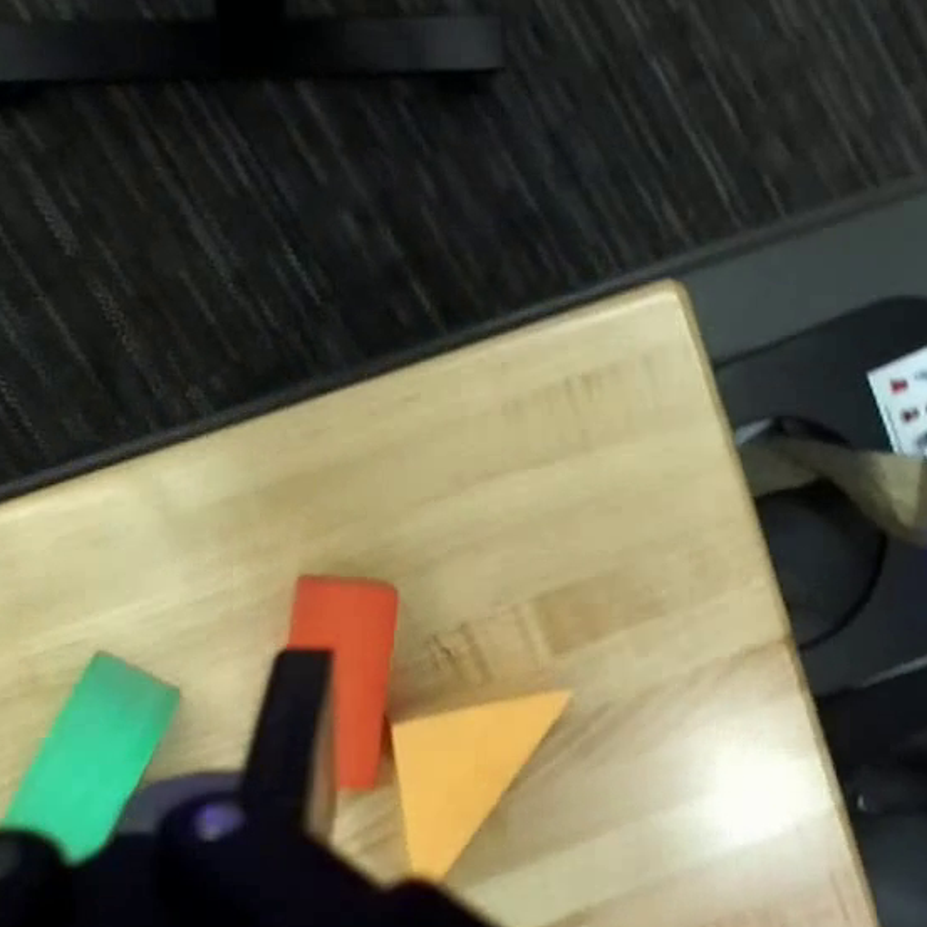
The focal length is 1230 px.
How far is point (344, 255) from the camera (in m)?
1.480
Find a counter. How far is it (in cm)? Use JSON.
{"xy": [550, 421], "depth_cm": 50.8}
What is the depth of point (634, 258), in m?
1.539
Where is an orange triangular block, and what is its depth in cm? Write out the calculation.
Pixel: (468, 771)
Edge pixels: (403, 721), (504, 793)
Apparent span = sqrt((504 - 403)**2 + (793 - 721)**2) = 124 px
True span ~ 4.9 cm
Distance from the camera = focal length * true span / apparent span = 1230 * 4.9 / 124 = 48.6 cm
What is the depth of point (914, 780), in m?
1.125
